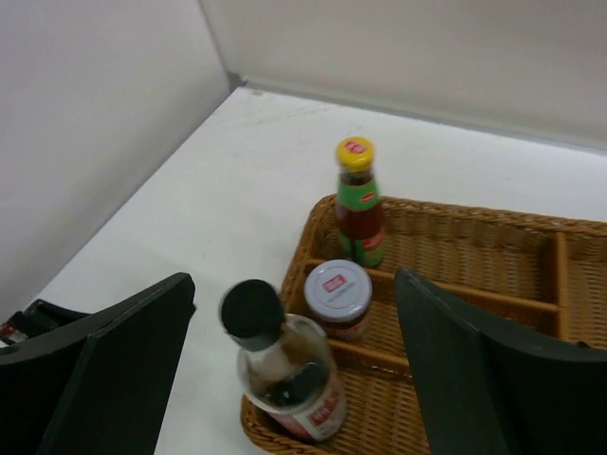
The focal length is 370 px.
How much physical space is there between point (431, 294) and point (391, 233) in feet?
1.244

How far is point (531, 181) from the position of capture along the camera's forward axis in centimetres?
49.9

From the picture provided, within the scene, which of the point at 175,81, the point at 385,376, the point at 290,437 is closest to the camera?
the point at 290,437

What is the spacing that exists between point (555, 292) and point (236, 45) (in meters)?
0.696

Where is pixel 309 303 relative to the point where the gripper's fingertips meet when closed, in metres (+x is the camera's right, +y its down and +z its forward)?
(0.009, 0.048, 0.197)

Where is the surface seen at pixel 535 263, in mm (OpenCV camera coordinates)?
(262, 38, 420)

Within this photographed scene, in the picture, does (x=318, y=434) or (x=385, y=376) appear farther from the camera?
(x=385, y=376)

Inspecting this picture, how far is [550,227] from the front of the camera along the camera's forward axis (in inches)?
15.26

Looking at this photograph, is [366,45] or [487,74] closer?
[487,74]

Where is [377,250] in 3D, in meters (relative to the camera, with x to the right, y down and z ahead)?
(0.081, 0.022, 0.420)

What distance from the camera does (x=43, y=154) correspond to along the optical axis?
563 mm

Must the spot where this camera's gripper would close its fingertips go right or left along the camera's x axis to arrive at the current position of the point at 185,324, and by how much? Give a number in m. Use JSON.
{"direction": "left", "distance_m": 0.041}

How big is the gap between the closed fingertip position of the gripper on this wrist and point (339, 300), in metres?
0.201

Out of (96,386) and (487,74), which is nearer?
(96,386)

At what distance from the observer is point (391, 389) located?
0.380 m

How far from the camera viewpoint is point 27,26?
494mm

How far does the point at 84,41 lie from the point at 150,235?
1.023ft

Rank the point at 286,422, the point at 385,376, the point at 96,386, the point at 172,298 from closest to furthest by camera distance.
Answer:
the point at 96,386, the point at 172,298, the point at 286,422, the point at 385,376

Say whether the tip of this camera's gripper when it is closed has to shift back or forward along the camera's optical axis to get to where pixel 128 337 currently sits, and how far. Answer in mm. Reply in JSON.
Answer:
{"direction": "back", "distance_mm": 52}

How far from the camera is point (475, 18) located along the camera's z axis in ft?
1.571

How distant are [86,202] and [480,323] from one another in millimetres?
709

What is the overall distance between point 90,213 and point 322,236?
1.475 ft

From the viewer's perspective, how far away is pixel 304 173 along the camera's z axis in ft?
1.933

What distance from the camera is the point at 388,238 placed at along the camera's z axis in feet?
1.579

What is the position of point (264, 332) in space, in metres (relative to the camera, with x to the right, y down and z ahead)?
(-0.019, 0.047, 0.171)

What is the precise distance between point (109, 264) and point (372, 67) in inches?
20.71

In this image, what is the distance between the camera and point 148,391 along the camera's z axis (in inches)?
4.24
